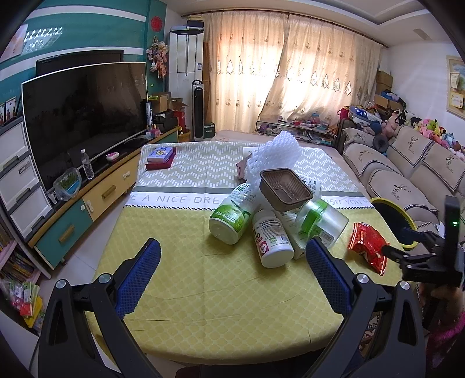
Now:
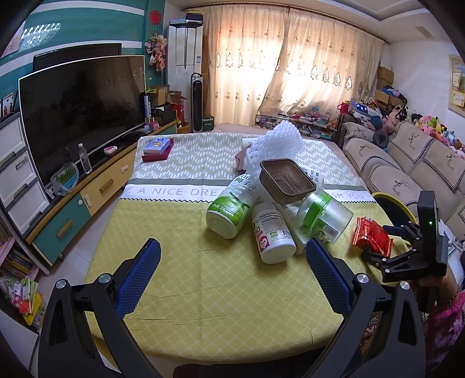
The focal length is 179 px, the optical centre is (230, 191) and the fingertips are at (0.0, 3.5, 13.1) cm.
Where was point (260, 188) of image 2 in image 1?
[260, 197]
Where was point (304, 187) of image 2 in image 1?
[302, 196]
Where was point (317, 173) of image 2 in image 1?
[315, 181]
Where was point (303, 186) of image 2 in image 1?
[300, 194]
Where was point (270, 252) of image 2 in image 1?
[269, 257]
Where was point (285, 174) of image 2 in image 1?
[284, 183]
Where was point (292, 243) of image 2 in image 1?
[291, 248]
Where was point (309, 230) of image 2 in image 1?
[307, 236]
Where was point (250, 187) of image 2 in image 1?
[251, 195]
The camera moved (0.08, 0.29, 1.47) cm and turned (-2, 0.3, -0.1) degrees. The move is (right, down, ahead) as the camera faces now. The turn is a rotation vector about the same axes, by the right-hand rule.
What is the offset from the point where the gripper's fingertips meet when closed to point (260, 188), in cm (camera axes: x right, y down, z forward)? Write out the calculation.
In image 1: (260, 197)
Lens distortion: small
Without the rotation = (260, 197) rotated by (2, -0.3, 0.1) degrees = (259, 191)
Parallax in y = 191 - 188 = 3 px, too small to triangulate
Depth by eye ~ 26.0 cm
Right of the camera = (x - centre x) * depth / focal length = (260 - 230) * 26.0 / 179 = 4.4 cm
Down from the camera = (y - centre y) * depth / focal length = (188 - 191) * 26.0 / 179 = -0.4 cm
Offset = (right, down, depth) - fingertips = (4.4, -0.4, 26.0) - (0.0, 3.5, 13.1) = (4.4, -3.9, 12.9) cm
Between the fingers? no
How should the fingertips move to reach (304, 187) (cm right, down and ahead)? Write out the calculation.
In image 1: (302, 196)
Lens distortion: small
Without the rotation = (302, 196) rotated by (2, -0.3, 0.1) degrees = (301, 190)
Parallax in x = 301 - 304 = -3 px, too small to triangulate
Depth by eye ~ 23.3 cm
Right of the camera ~ 10.2 cm
Down from the camera ~ -0.5 cm
Offset = (right, down, depth) - fingertips = (10.2, -0.5, 23.3) - (0.0, 3.5, 13.1) = (10.2, -4.0, 10.2) cm
Between the fingers? no
